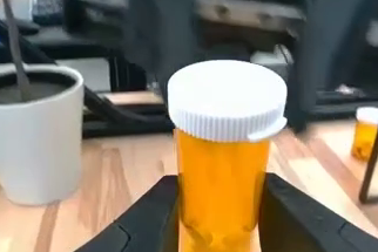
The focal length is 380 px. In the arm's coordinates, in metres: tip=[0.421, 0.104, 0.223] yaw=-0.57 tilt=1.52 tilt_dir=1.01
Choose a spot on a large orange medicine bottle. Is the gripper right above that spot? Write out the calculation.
Large orange medicine bottle: pixel (224, 189)
Spot straight below the gripper: (214, 189)
Gap right in the picture ≈ 0.002 m
Gap up in the picture ≈ -0.016 m
Picture right, in the arm's axes = (cos(yaw), sin(yaw)) = (cos(-0.57), sin(-0.57)) = (0.842, -0.540)
Picture up, in the arm's axes = (-sin(yaw), cos(yaw)) = (0.540, 0.842)
Move = gap right × picture right + gap up × picture up = 0.002 × (0.842, -0.540) + (-0.016) × (0.540, 0.842) = (-0.007, -0.015) m
Target = tip + move = (0.421, 0.104) + (-0.007, -0.015) = (0.414, 0.089) m
Distance to move = √((-0.007)² + (-0.015)²) = 0.017 m
Lined up (within 0.02 m)? 0.017 < 0.02, so yes
